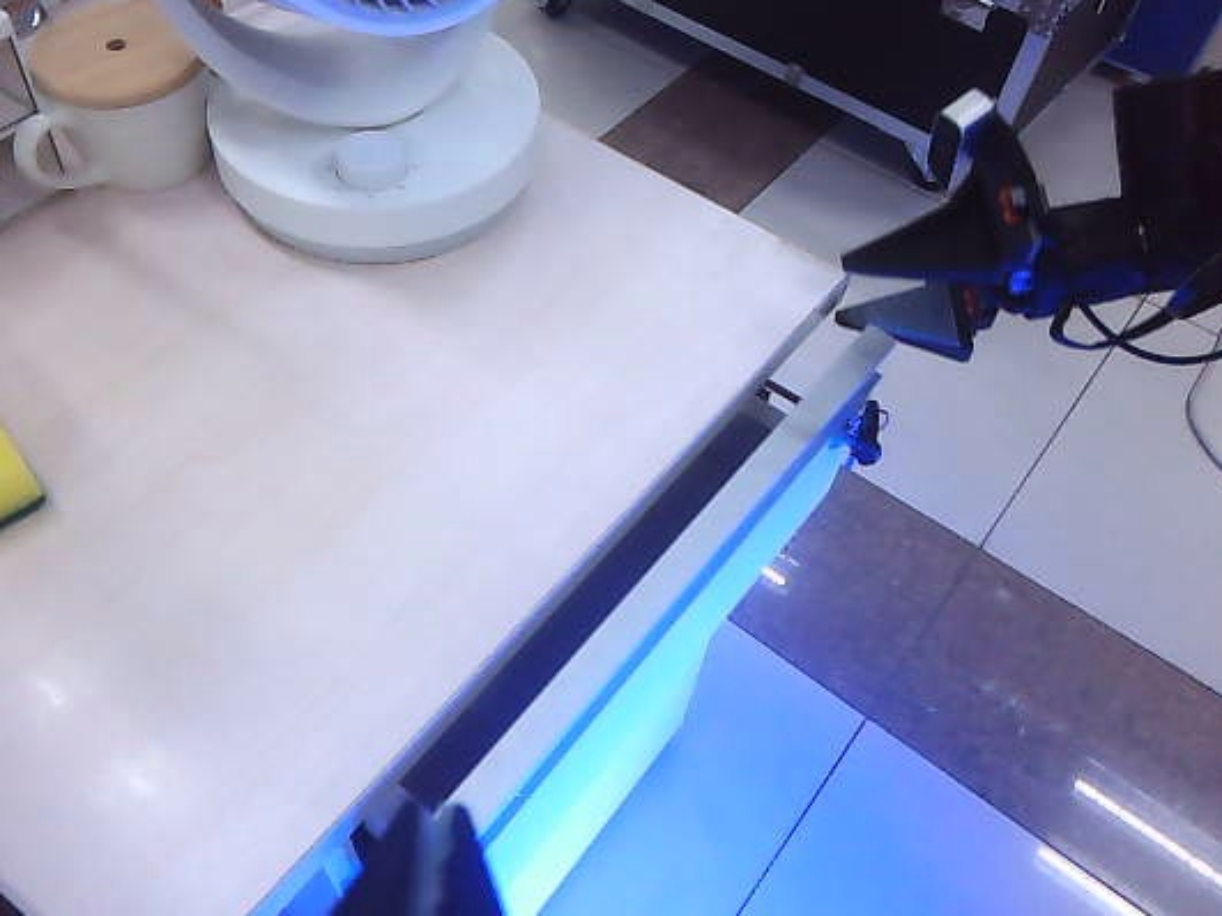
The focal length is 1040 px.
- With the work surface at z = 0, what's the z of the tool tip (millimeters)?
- 347 mm
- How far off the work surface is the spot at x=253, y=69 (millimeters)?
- 97 mm
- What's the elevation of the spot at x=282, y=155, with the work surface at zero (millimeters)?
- 52 mm
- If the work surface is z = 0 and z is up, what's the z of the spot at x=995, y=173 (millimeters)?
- 95 mm
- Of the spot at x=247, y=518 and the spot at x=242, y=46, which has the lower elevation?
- the spot at x=247, y=518
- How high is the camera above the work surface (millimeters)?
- 445 mm
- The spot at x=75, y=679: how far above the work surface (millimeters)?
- 0 mm
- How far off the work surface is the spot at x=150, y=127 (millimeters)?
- 55 mm
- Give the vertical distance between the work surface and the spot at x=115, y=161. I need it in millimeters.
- 30 mm
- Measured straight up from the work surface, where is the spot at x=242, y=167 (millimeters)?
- 48 mm
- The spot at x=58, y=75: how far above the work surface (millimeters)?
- 81 mm
